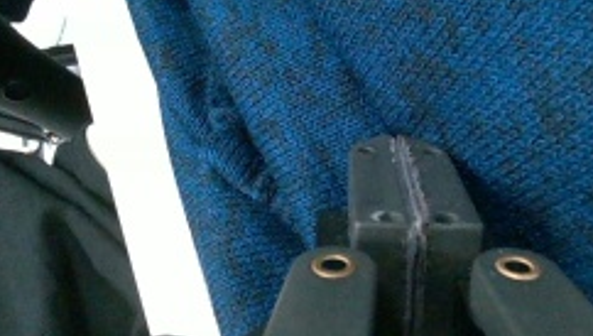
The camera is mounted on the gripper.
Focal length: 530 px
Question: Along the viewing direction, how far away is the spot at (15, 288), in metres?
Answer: 0.296 metres.

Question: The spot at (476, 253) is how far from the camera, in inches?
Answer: 3.1 inches.

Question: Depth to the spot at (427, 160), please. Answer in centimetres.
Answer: 9.9 centimetres.

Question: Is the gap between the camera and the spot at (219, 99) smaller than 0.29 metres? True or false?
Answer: True.

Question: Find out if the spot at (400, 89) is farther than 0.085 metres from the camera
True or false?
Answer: True.

